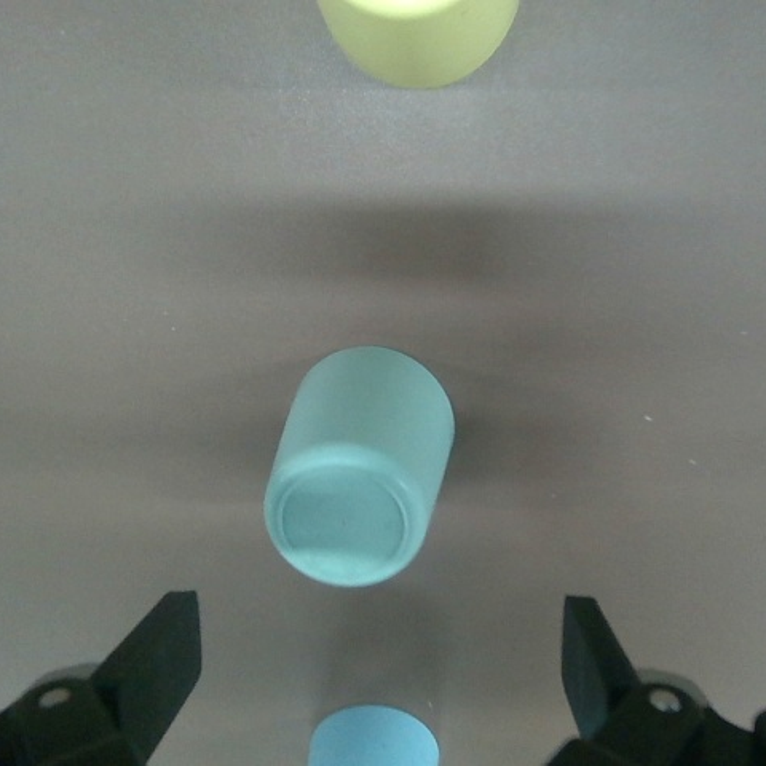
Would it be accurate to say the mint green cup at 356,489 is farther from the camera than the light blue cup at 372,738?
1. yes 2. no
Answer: 2.
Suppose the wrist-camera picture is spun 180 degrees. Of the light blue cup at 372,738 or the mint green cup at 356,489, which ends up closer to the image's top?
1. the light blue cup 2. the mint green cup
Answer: 1.
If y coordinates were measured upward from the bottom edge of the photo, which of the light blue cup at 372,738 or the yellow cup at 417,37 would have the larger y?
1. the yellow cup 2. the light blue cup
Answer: 1.
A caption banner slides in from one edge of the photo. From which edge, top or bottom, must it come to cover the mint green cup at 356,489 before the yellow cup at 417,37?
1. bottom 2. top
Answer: 1.
